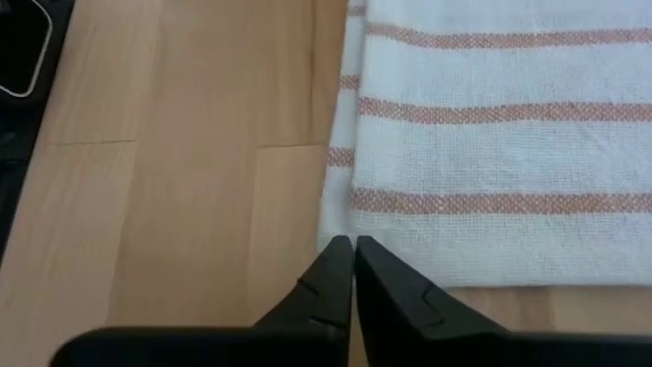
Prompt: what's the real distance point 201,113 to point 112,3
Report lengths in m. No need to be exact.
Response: Looks like 0.08 m.

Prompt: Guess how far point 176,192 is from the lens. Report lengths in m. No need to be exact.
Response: Close to 0.13 m.

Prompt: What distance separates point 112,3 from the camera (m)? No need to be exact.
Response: About 0.17 m.

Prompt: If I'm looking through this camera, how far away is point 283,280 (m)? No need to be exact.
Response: Around 0.12 m.

